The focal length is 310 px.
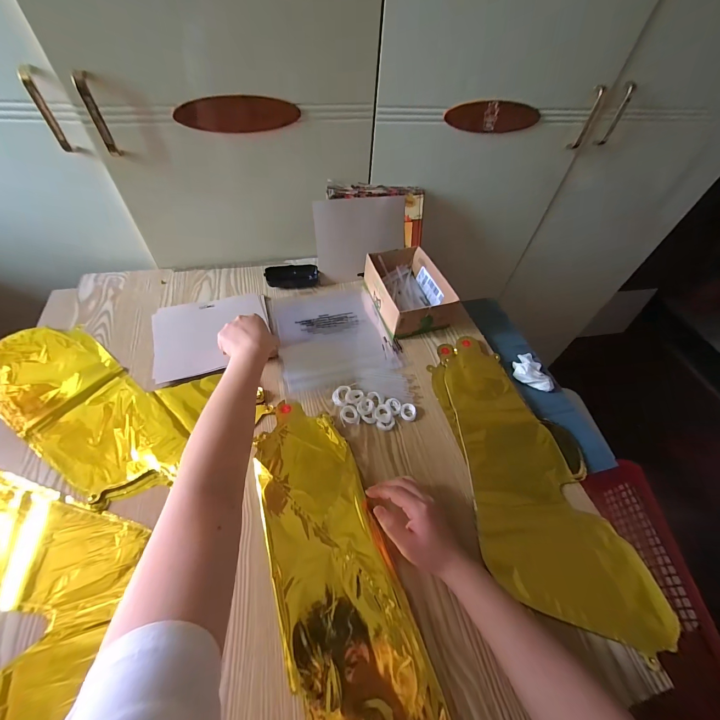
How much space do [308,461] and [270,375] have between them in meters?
0.169

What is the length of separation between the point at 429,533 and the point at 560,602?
0.642ft

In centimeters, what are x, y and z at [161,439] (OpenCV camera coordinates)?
(-28.6, 11.5, 45.0)

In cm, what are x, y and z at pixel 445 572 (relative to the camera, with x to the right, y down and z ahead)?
(9.3, 23.2, 34.2)

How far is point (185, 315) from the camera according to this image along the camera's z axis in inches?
23.48

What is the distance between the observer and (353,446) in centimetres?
46.9

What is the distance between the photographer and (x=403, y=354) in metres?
0.585

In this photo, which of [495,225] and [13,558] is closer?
[13,558]

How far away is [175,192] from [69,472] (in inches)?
19.79

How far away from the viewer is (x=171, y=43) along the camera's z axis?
20.89 inches

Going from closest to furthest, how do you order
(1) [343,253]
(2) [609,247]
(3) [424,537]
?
1. (3) [424,537]
2. (1) [343,253]
3. (2) [609,247]

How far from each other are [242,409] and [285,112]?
0.510 metres

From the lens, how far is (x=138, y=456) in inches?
17.12

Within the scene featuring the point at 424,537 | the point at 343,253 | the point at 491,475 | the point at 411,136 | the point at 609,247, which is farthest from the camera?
the point at 609,247

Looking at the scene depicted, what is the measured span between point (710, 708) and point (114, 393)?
1190 mm

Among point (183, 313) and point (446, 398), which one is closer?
point (446, 398)

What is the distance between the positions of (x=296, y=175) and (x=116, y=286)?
0.433 metres

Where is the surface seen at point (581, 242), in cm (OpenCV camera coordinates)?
(76.9, -40.6, 108.6)

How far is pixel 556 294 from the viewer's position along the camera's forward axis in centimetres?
124.8

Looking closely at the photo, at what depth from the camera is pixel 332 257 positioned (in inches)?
26.57

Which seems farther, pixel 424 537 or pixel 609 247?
pixel 609 247

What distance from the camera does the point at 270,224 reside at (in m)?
0.687

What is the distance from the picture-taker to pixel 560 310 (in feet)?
4.146
